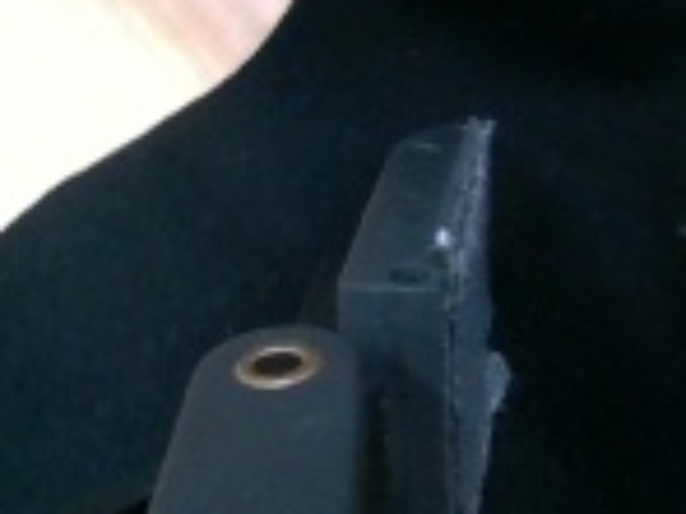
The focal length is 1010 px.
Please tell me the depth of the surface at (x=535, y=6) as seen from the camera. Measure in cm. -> Maybe 10.9 cm.
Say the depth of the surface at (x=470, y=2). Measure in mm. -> Estimated at 113 mm.
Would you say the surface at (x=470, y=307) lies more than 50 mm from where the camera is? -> yes
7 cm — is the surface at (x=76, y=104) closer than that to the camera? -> no
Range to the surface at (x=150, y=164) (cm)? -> Roughly 11.3 cm from the viewpoint.
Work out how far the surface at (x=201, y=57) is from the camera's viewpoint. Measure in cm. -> 13.4 cm, roughly.
